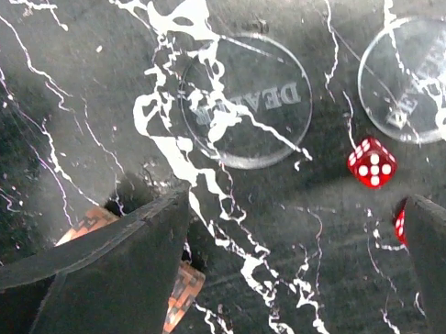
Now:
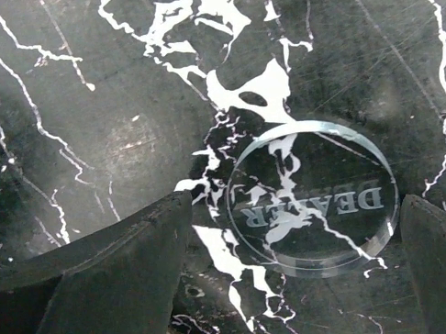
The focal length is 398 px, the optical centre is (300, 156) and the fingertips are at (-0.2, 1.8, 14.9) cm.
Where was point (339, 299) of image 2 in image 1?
[279, 194]
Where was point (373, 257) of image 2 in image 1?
[298, 147]
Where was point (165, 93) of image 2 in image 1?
[119, 25]
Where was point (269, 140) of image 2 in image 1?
[198, 52]
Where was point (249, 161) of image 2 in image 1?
[186, 71]
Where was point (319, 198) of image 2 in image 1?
[249, 96]
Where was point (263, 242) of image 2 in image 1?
[207, 141]
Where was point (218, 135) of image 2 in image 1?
[162, 55]
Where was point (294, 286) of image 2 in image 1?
[240, 185]
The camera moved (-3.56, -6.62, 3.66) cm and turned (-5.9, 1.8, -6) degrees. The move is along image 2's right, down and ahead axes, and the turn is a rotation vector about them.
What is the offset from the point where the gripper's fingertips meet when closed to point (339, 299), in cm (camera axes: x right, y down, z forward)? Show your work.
Match in image 1: (279, 194)
Lens distortion: small
Corrected for the turn = (279, 194) rotated by (5.9, -1.8, 6) degrees = (265, 150)
Disparity in y = 150 - 299 = -149 px
Pixels from centre = 150 - 156 = -6 px
Depth = (focal length * move down - pixels from centre * move ahead) / disparity = (398 * (-6.62) - (-6) * 3.66) / (-149) = (-2634.76 - (-21.96)) / (-149) = -2612.8 / (-149) = 17.5 cm
Right of the camera = (x - centre x) * depth / focal length = (339 - 300) * 17.5 / 398 = 1.7 cm
Down from the camera = (y - centre y) * depth / focal length = (299 - 156) * 17.5 / 398 = 6.3 cm
From the fingertips = (right, down, depth) - fingertips = (1.7, 6.3, 17.5) - (-0.2, 1.8, 14.9) = (1.9, 4.5, 2.6) cm
Is that point where the fingertips would close? no
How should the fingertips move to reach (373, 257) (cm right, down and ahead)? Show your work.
Match in image 1: (298, 147)
Lens distortion: small
Corrected for the turn = (298, 147) rotated by (5.9, -1.8, 6) degrees = (289, 105)
Disparity in y = 105 - 257 = -152 px
Pixels from centre = 105 - 156 = -51 px
Depth = (focal length * move down - pixels from centre * move ahead) / disparity = (398 * (-6.62) - (-51) * 3.66) / (-152) = (-2634.76 - (-186.66)) / (-152) = -2448.1 / (-152) = 16.1 cm
Right of the camera = (x - centre x) * depth / focal length = (373 - 300) * 16.1 / 398 = 3.0 cm
Down from the camera = (y - centre y) * depth / focal length = (257 - 156) * 16.1 / 398 = 4.1 cm
From the fingertips = (right, down, depth) - fingertips = (3.0, 4.1, 16.1) - (-0.2, 1.8, 14.9) = (3.2, 2.3, 1.2) cm
Is that point where the fingertips would close? no
